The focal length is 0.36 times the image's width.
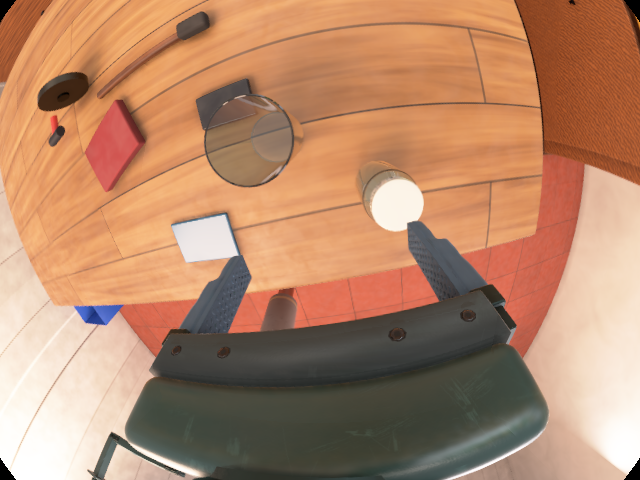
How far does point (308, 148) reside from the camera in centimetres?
30.4

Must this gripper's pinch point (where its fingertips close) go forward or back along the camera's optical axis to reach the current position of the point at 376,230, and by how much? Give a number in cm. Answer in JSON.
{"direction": "forward", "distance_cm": 20.3}

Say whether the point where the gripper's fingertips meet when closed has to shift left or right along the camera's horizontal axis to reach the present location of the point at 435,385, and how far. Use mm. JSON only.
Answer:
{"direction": "right", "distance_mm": 21}

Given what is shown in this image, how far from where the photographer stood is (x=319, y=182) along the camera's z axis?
1.068 ft

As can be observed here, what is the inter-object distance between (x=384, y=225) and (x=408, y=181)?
51mm

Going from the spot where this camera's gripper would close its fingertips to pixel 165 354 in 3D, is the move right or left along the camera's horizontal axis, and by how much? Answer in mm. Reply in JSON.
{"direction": "left", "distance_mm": 57}

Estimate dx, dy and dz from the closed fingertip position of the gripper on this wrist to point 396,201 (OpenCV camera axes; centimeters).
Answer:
(7.3, -4.6, 6.9)

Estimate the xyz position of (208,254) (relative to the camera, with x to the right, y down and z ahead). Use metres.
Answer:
(-0.195, 0.025, 0.376)

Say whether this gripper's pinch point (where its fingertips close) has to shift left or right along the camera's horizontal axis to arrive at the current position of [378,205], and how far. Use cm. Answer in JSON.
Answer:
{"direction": "right", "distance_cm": 5.5}

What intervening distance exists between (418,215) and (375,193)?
5.3cm

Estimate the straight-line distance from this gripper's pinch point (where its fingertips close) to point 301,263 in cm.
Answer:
23.8

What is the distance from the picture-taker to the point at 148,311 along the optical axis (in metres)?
1.59

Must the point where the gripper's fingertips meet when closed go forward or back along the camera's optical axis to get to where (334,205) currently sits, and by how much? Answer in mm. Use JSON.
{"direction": "forward", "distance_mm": 188}

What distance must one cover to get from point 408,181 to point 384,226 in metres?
0.05

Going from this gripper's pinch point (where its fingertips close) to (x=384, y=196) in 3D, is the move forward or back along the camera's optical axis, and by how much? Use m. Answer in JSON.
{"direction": "forward", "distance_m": 0.068}

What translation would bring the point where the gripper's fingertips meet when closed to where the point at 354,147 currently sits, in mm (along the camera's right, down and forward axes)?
(44, -135, 149)

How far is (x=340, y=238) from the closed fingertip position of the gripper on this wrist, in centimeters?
21.3

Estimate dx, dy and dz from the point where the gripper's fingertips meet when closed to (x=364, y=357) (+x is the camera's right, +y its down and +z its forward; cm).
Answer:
(0.8, 2.1, -10.1)

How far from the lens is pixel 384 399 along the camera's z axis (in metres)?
0.04

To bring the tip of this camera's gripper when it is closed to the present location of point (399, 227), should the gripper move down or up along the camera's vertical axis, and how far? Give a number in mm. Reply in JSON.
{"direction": "up", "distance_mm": 21}
